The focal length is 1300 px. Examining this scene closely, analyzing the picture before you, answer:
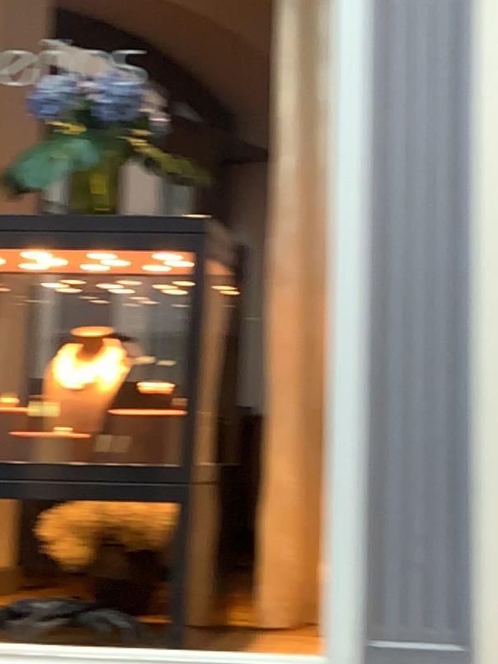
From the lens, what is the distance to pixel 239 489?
433 cm

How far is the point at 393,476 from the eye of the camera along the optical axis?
3.28 m

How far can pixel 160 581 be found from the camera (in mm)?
4424

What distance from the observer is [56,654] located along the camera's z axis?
339 cm

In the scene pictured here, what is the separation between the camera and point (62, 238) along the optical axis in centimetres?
387

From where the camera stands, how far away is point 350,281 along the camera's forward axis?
3.27 m

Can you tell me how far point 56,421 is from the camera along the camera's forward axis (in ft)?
13.1
